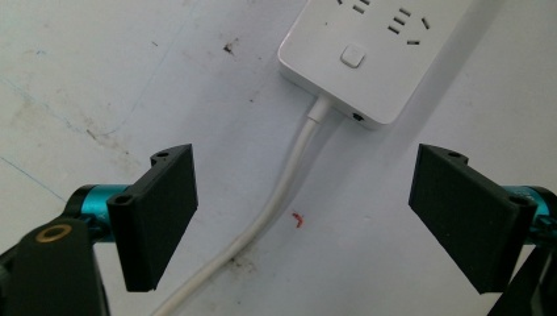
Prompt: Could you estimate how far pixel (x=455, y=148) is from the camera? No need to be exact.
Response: 20 cm.

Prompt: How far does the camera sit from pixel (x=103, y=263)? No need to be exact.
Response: 22 cm.

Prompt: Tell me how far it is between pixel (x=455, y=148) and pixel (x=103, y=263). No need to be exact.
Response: 28 cm.

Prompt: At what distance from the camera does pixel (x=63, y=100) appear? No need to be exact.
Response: 22 cm.

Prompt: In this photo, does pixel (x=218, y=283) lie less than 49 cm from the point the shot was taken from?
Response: Yes.

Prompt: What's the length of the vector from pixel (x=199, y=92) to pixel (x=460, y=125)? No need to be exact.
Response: 19 cm.

